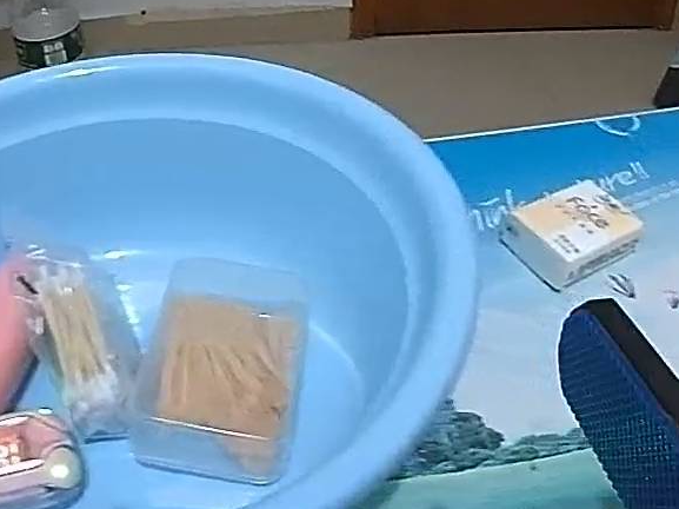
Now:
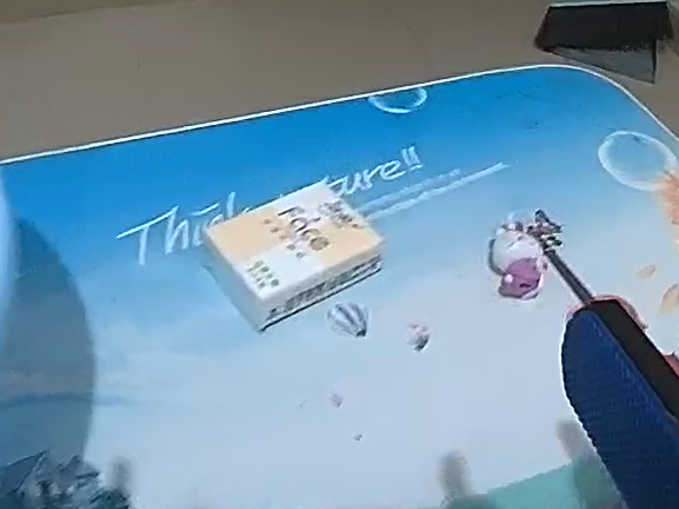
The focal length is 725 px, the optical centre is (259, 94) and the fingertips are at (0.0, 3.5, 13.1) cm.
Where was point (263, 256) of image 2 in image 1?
[563, 231]
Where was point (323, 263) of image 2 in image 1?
[607, 238]
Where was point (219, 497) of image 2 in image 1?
[552, 415]
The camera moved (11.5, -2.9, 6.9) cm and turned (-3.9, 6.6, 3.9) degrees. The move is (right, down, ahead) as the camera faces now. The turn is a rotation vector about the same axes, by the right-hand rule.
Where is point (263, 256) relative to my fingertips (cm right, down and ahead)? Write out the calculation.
Match in image 1: (563, 231)
Lens distortion: too large to triangulate
Depth ~ 29.0 cm
Right of the camera = (x - centre x) * depth / focal length = (263 - 259) * 29.0 / 725 = 0.2 cm
Down from the camera = (y - centre y) * depth / focal length = (256 - 94) * 29.0 / 725 = 6.5 cm
Offset = (right, down, depth) - fingertips = (0.2, 6.5, 29.0) - (0.0, 3.5, 13.1) = (0.2, 3.0, 15.9) cm
Would closing now pinch that exact spot? no
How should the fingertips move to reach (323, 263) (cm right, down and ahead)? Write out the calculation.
Match in image 1: (607, 238)
Lens distortion: too large to triangulate
Depth ~ 28.8 cm
Right of the camera ~ 2.6 cm
Down from the camera ~ 6.9 cm
Offset = (right, down, depth) - fingertips = (2.6, 6.9, 28.8) - (0.0, 3.5, 13.1) = (2.6, 3.4, 15.7) cm
Would closing now pinch that exact spot? no
